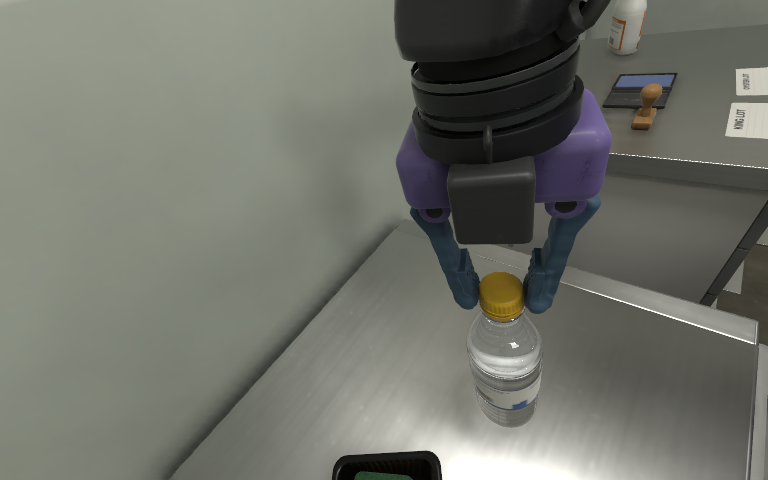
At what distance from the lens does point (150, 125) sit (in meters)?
0.342

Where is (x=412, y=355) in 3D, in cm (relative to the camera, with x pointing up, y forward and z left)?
(-16.8, 46.9, -4.1)

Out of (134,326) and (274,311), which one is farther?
(274,311)

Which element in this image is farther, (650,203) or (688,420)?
(650,203)

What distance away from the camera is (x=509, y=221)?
5.06 inches

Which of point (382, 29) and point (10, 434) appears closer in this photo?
point (10, 434)

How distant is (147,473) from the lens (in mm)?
445

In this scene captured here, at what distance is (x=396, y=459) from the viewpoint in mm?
352

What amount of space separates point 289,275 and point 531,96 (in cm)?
49.1

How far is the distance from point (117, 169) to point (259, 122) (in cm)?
16.9

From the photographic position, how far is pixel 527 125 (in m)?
0.115

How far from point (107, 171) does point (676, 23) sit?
6.250 feet

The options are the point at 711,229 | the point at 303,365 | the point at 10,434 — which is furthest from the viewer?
the point at 711,229

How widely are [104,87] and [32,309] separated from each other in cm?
22.5

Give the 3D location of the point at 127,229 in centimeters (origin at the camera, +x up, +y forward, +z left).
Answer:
(1.1, 35.2, 28.0)

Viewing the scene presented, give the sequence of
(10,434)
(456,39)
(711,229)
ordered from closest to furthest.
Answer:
1. (456,39)
2. (10,434)
3. (711,229)

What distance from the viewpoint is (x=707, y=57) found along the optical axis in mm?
759

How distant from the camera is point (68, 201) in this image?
1.017 ft

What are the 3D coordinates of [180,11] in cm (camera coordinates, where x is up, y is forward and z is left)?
(23.8, 33.6, 21.2)

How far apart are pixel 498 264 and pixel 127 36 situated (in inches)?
21.71

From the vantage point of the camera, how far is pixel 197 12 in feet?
1.138

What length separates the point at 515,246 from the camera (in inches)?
37.67

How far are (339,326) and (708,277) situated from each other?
2.515 ft
